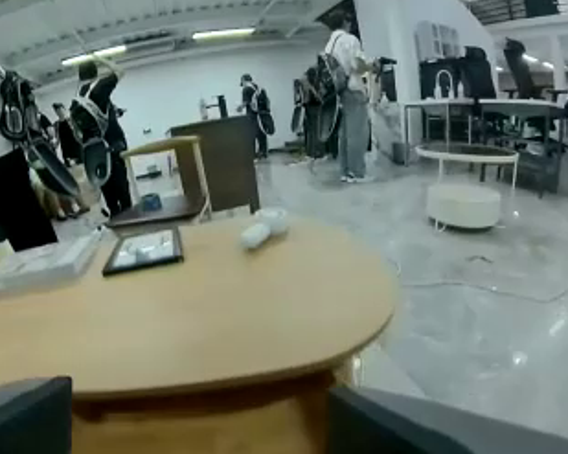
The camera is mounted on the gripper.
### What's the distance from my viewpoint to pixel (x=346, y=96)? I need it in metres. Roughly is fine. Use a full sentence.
By my estimate, pixel (x=346, y=96) is 2.6 m from the camera.

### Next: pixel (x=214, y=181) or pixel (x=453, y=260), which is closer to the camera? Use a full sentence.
In the comparison between pixel (x=214, y=181) and pixel (x=453, y=260), the closer to the camera is pixel (x=453, y=260).

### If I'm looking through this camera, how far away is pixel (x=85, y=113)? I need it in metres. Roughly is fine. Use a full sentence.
Pixel (x=85, y=113) appears at a camera distance of 2.0 m.

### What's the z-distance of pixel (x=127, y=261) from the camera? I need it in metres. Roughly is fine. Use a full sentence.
The camera depth at pixel (x=127, y=261) is 0.5 m.

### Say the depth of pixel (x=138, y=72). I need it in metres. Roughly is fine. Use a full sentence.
From where the picture was taken, pixel (x=138, y=72) is about 4.2 m away.

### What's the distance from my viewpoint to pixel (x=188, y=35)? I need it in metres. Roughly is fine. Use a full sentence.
The z-distance from the camera to pixel (x=188, y=35) is 4.4 m.

